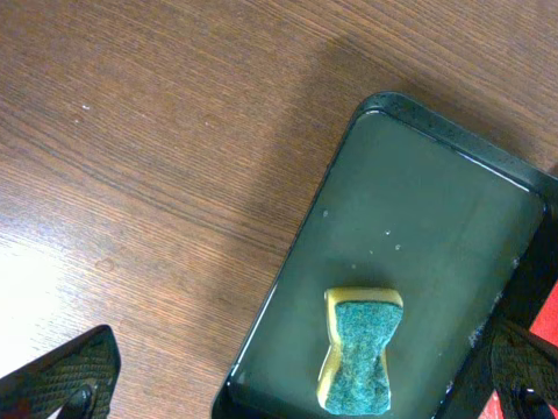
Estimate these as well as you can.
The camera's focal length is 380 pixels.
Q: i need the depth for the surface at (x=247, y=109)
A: Roughly 28.2 centimeters.
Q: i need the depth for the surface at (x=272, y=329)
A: Roughly 30.2 centimeters.
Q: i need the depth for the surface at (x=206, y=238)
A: Roughly 29.4 centimeters.
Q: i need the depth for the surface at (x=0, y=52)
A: Roughly 27.8 centimeters.
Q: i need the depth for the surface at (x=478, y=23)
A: Roughly 27.3 centimeters.
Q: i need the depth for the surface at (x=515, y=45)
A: Roughly 27.5 centimeters.
